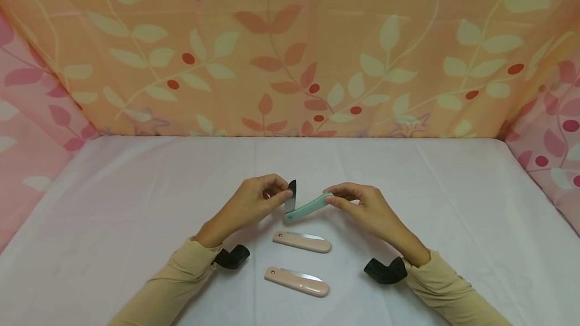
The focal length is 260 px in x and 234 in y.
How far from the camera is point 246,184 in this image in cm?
40.2

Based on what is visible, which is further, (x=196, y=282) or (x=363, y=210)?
(x=363, y=210)

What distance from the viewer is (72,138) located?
56.3 cm

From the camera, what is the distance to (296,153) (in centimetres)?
60.0

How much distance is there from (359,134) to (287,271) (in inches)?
15.26

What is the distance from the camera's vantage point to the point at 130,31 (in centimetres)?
42.5

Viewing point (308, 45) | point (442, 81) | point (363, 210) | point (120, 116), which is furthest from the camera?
point (120, 116)

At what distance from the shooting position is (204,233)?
363 mm

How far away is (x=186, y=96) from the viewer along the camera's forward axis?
540mm

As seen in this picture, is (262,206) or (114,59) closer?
(262,206)

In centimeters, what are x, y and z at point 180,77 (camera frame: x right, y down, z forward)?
(-22.0, -19.0, 50.3)

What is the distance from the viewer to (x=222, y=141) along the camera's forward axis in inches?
24.50

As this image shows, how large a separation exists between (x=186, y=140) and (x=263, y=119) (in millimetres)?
202

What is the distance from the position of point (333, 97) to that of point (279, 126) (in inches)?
5.71

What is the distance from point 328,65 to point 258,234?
1.207 feet

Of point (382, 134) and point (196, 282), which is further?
point (382, 134)

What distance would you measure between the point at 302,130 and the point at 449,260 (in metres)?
0.396

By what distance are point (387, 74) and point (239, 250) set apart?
0.438 metres

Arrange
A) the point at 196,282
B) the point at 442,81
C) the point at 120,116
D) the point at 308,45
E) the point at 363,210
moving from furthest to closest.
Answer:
the point at 120,116 > the point at 442,81 > the point at 308,45 > the point at 363,210 > the point at 196,282

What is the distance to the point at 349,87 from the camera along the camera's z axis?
0.517 meters

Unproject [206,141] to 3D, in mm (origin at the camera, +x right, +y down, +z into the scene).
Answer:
(-206, -60, 625)

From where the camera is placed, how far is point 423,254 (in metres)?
0.352

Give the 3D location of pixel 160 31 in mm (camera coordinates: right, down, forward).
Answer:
(-223, -251, 426)
